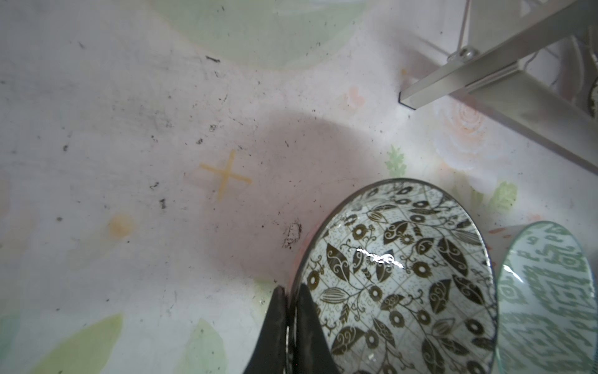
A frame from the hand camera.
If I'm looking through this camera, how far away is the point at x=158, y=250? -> 0.124 meters
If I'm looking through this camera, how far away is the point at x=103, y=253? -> 0.116 meters
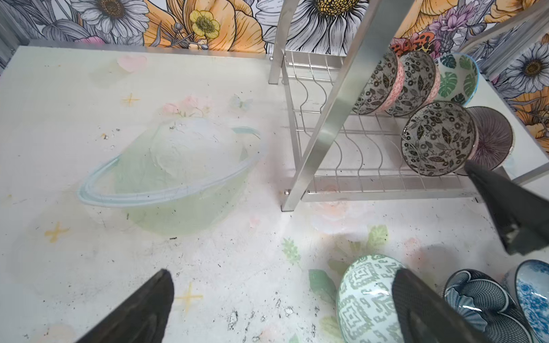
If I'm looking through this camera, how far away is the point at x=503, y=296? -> 0.294 meters
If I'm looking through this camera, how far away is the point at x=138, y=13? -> 0.445 meters
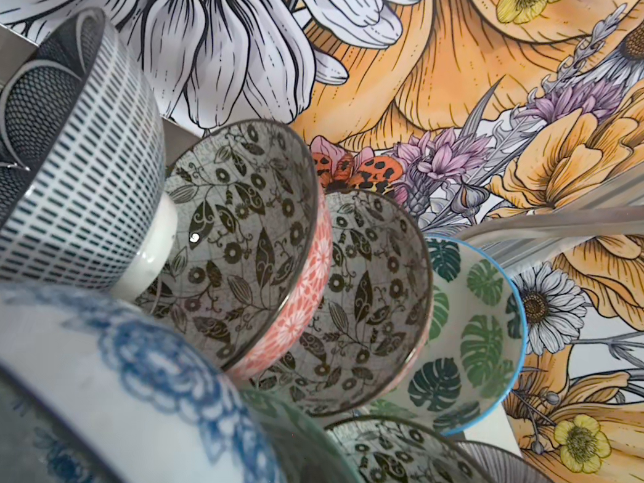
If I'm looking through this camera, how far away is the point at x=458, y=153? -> 0.473 meters
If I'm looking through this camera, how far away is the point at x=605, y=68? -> 0.419 meters
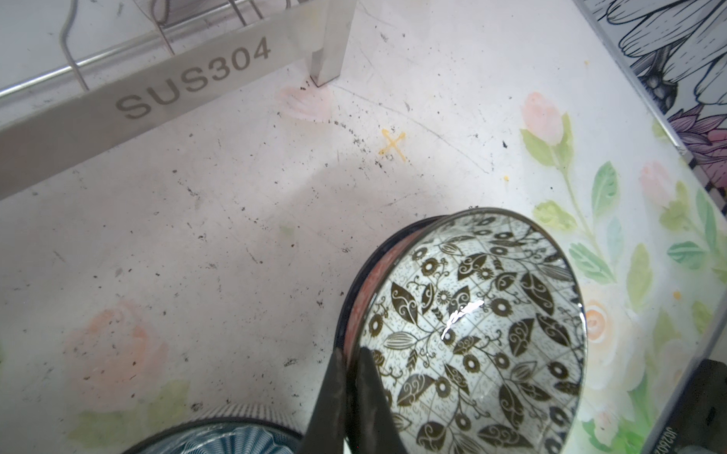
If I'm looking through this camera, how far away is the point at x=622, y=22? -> 0.313 meters
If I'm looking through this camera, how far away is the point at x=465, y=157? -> 0.204 meters
